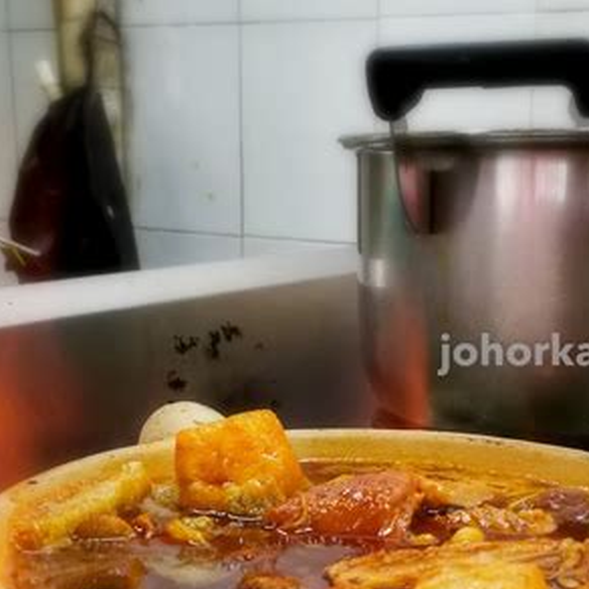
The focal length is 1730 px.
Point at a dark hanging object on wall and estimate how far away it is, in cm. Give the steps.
Location: (71, 192)
Opposite edges: (67, 275), (93, 21)
Size in pixels = sqrt((93 - 67)^2 + (275 - 21)^2) = 255 px
Real size: about 21.6 cm
Distance from the camera = focal length * real size / size in pixels = 1730 * 21.6 / 255 = 146.5 cm
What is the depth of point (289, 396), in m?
1.013
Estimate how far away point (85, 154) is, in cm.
144.2
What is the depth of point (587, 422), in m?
0.796
